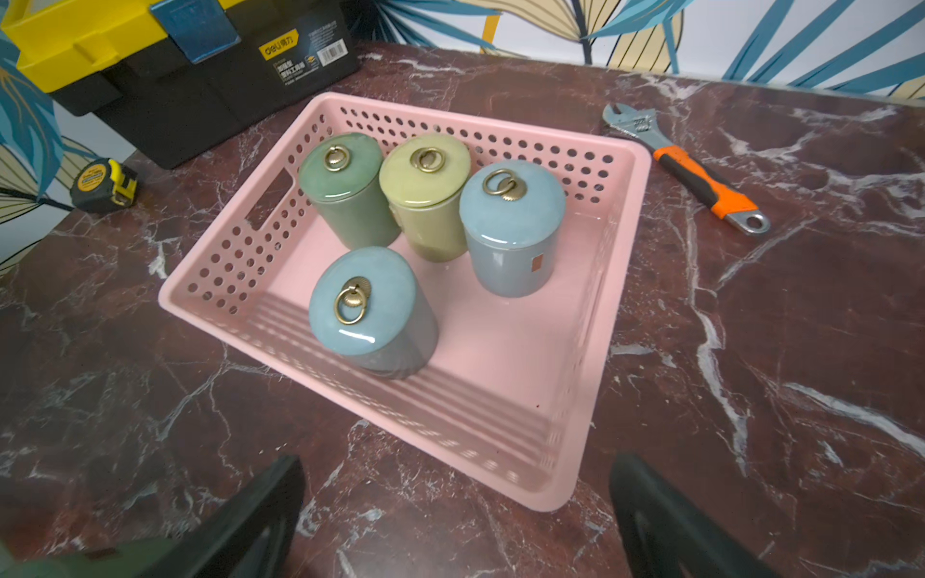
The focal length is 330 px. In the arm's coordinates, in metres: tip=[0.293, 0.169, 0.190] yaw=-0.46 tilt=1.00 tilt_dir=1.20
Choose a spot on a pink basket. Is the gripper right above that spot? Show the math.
Pink basket: at (496, 408)
Where the gripper would land: (479, 478)
Error right in the image ≈ 0.009 m
Error up in the image ≈ 0.049 m
Image right, in the arm's axes = (cos(yaw), sin(yaw)) = (cos(-0.46), sin(-0.46)) = (0.896, -0.444)
Image up, in the arm's axes = (-sin(yaw), cos(yaw)) = (0.444, 0.896)
Move = error right × image right + error up × image up = 0.009 × (0.896, -0.444) + 0.049 × (0.444, 0.896) = (0.030, 0.040) m
Goal = tip + move = (0.293, 0.169) + (0.030, 0.040) = (0.323, 0.209) m
Length of the move = √(0.030² + 0.040²) = 0.050 m
Lined up (within 0.02 m)? 0.050 ≥ 0.02, so no
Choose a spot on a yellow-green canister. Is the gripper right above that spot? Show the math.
Yellow-green canister: at (425, 169)
Where the gripper would land: (479, 478)
Error right in the image ≈ -0.035 m
Error up in the image ≈ 0.200 m
Image right, in the arm's axes = (cos(yaw), sin(yaw)) = (cos(-0.46), sin(-0.46)) = (0.896, -0.444)
Image up, in the arm's axes = (-sin(yaw), cos(yaw)) = (0.444, 0.896)
Move = error right × image right + error up × image up = -0.035 × (0.896, -0.444) + 0.200 × (0.444, 0.896) = (0.057, 0.195) m
Goal = tip + move = (0.293, 0.169) + (0.057, 0.195) = (0.350, 0.364) m
Length of the move = √(0.057² + 0.195²) = 0.203 m
Lined up (within 0.02 m)? 0.203 ≥ 0.02, so no
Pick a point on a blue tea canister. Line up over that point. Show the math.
Blue tea canister: at (512, 203)
Where the gripper would land: (479, 478)
Error right in the image ≈ 0.030 m
Error up in the image ≈ 0.163 m
Image right, in the arm's axes = (cos(yaw), sin(yaw)) = (cos(-0.46), sin(-0.46)) = (0.896, -0.444)
Image up, in the arm's axes = (-sin(yaw), cos(yaw)) = (0.444, 0.896)
Move = error right × image right + error up × image up = 0.030 × (0.896, -0.444) + 0.163 × (0.444, 0.896) = (0.099, 0.133) m
Goal = tip + move = (0.293, 0.169) + (0.099, 0.133) = (0.392, 0.302) m
Length of the move = √(0.099² + 0.133²) = 0.166 m
Already lined up (within 0.02 m)? 0.166 ≥ 0.02, so no
